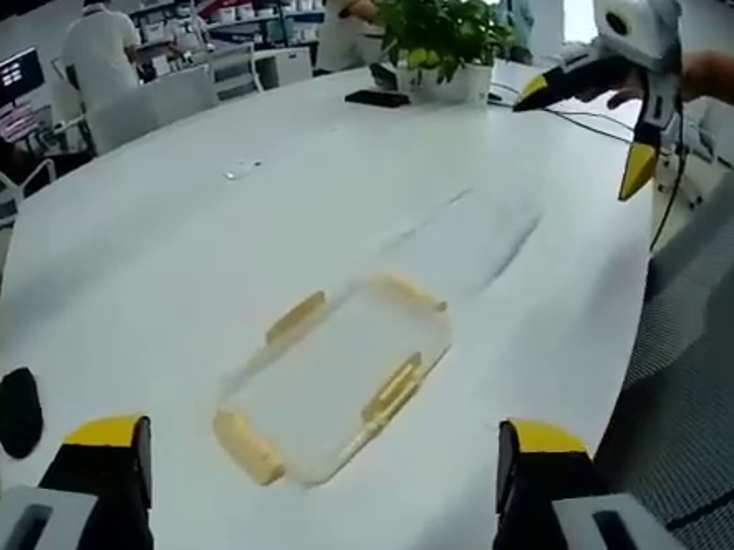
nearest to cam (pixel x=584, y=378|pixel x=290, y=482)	pixel x=290, y=482
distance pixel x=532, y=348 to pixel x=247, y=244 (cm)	31.4
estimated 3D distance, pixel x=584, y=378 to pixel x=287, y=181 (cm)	45.2
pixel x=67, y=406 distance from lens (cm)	21.5
